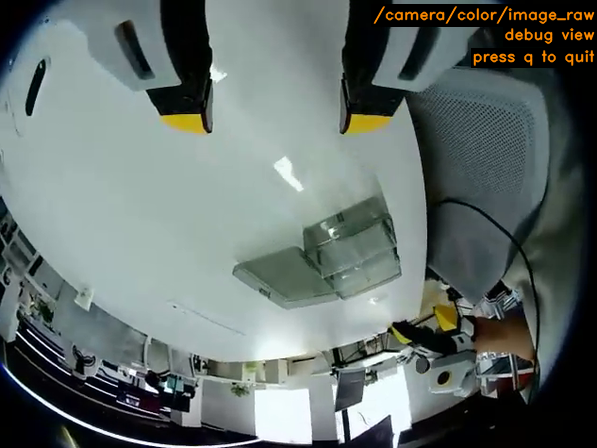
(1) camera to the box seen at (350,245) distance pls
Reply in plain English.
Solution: 26.8cm or so.
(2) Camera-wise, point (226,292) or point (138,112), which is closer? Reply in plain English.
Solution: Looks like point (138,112).
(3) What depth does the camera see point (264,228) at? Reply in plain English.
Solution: Its depth is about 26.6cm.
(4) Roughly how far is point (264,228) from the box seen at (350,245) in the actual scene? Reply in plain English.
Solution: It comes to 12.0cm.
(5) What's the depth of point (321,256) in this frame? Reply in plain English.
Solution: Roughly 29.2cm from the viewpoint.
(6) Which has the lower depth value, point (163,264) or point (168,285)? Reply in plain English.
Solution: Should be point (163,264).
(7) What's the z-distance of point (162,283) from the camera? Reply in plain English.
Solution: Roughly 34.4cm.
